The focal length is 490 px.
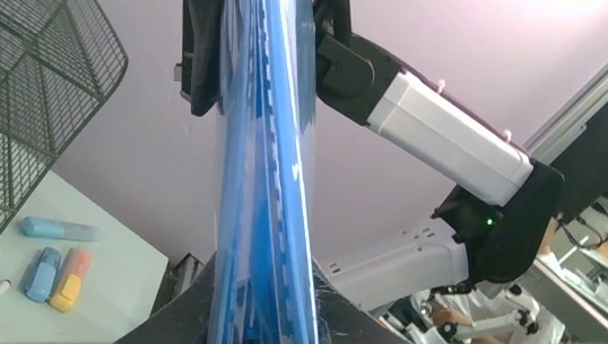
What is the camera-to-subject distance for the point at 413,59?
2.482 ft

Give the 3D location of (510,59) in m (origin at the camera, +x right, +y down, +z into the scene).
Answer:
(0.315, -0.172, 0.775)

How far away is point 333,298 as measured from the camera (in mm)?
99

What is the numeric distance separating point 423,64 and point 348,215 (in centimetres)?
26.7

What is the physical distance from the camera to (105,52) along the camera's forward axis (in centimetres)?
41.4

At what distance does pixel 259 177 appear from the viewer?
0.09 metres

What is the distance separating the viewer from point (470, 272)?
0.50 metres

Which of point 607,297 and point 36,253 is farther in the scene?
point 607,297

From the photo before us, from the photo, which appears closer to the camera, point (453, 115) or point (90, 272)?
point (453, 115)

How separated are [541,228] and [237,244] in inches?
18.45

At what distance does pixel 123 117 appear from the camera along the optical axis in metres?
0.73

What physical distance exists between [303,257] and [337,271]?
1.446 ft

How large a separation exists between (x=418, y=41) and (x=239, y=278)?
0.72 meters

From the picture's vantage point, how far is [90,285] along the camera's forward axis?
1.759ft

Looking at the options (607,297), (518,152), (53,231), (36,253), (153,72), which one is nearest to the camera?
(518,152)

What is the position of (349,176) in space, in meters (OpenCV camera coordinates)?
(0.073, 0.009, 0.800)

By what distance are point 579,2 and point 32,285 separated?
32.50 inches

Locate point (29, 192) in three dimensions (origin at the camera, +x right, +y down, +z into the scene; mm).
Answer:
(-228, 17, 387)

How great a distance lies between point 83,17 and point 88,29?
0.04 meters

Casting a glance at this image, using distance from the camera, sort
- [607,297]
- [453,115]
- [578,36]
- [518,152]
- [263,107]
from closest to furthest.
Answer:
[263,107] → [453,115] → [518,152] → [578,36] → [607,297]

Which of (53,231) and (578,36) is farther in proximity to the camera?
(578,36)

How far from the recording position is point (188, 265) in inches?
30.00

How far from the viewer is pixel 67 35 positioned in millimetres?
525
